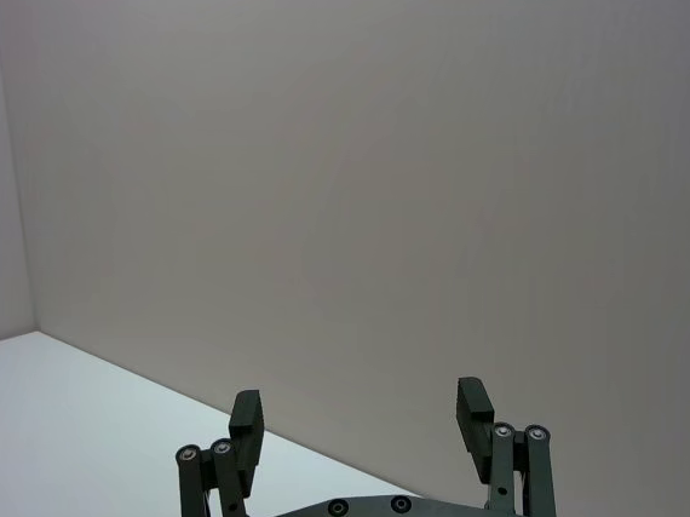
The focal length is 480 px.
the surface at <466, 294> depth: 14.4 in
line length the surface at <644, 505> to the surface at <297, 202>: 13.8 in
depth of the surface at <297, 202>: 17.3 in
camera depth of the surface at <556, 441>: 13.6 in
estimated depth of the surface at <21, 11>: 24.6 in
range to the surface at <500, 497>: 4.8 in
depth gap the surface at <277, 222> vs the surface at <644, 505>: 5.4 in
